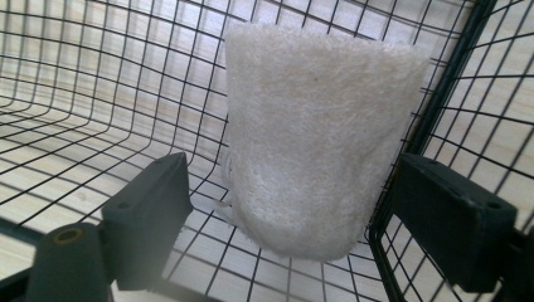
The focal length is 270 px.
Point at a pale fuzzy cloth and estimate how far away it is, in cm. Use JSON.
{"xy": [323, 89], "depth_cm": 7.2}
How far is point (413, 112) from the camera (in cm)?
13.2
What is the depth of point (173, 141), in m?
0.156
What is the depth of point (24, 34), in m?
0.157
